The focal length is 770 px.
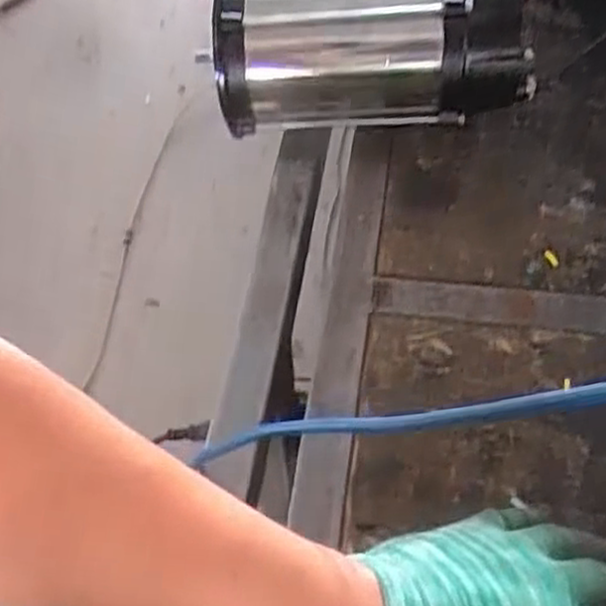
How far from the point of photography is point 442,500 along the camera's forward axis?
1.681 ft

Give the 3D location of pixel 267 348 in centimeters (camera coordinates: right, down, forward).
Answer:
(-2.6, 3.3, 56.2)

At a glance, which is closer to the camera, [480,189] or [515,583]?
[515,583]

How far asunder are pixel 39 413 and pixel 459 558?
0.22 metres

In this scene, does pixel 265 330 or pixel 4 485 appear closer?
pixel 4 485

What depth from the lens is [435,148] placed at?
687 millimetres

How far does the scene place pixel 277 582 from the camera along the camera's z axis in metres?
0.33

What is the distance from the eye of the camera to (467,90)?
0.67 meters

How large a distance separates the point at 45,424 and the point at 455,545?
8.72 inches

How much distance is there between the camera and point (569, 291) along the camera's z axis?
599 mm

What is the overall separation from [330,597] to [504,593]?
0.09 meters

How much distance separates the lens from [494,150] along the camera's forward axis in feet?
2.27

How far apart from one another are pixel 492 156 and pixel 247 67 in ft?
0.75

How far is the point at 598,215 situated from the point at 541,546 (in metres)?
0.33

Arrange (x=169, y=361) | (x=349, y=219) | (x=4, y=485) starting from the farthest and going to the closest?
(x=169, y=361) > (x=349, y=219) > (x=4, y=485)

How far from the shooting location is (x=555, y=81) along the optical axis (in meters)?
0.71

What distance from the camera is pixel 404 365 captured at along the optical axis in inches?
22.34

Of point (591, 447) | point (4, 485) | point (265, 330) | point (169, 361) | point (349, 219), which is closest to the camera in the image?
point (4, 485)

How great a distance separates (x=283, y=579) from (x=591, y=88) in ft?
1.91

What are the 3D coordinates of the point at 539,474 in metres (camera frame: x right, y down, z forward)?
(0.156, 0.113, 0.514)

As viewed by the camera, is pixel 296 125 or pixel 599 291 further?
pixel 296 125

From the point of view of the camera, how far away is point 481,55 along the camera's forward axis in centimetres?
64.5

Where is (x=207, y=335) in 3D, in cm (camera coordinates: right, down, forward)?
(-24.9, 8.6, 201.7)
